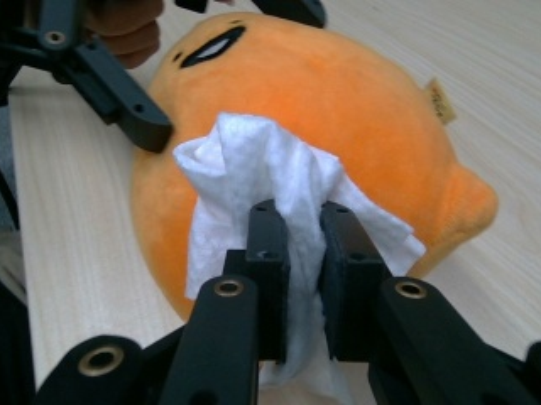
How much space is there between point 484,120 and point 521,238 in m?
0.098

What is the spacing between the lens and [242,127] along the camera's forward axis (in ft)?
0.305

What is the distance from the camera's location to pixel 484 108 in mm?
259

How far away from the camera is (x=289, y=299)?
0.277 ft

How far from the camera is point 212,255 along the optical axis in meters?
0.095

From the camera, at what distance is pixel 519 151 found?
231 millimetres

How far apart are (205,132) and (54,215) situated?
13.4 centimetres

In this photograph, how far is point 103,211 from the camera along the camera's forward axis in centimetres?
20.6

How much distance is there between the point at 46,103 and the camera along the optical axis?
0.277 meters

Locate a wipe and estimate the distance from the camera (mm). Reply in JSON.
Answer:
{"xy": [259, 169], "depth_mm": 94}

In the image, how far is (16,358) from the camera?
0.233 metres

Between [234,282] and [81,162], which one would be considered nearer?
[234,282]

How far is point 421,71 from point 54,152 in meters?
0.277

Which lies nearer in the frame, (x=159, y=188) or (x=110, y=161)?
(x=159, y=188)

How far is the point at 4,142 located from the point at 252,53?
57.58 inches

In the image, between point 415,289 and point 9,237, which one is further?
point 9,237

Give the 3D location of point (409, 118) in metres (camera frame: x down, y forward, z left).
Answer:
(-0.030, 0.131, -0.049)

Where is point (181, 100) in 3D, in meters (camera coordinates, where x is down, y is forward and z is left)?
(-0.038, 0.134, 0.033)
